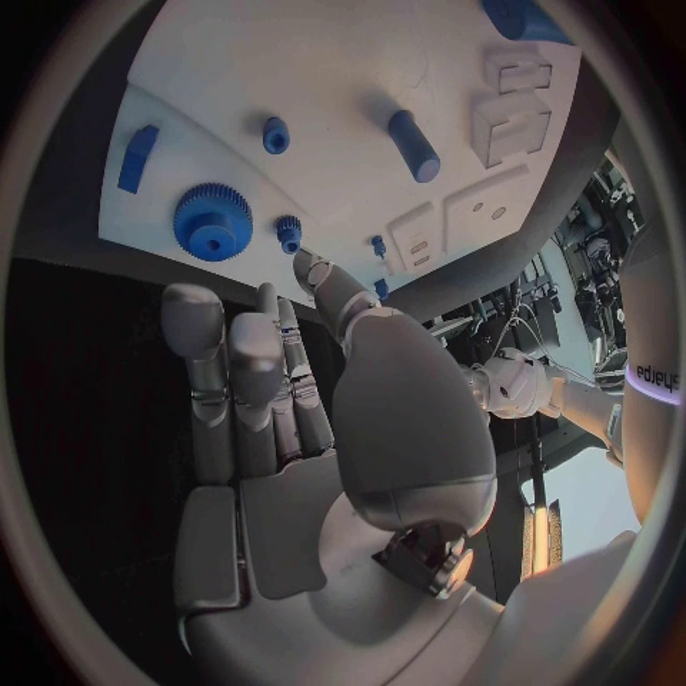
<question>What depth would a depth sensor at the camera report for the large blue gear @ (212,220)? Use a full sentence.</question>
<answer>In this image, the depth of the large blue gear @ (212,220) is roughly 10.2 centimeters.</answer>
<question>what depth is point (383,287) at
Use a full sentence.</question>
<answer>The scene depth at point (383,287) is 29.1 centimeters.</answer>
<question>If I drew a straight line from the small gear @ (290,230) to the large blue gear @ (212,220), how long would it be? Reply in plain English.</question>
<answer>Straight-line distance, the small gear @ (290,230) to the large blue gear @ (212,220): 6.1 centimeters.</answer>
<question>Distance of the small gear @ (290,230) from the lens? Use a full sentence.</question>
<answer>Measured from the camera, the small gear @ (290,230) is 14.2 centimeters away.</answer>
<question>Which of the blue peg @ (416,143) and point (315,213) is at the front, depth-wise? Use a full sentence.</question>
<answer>In the comparison between the blue peg @ (416,143) and point (315,213), the closer to the camera is the blue peg @ (416,143).</answer>
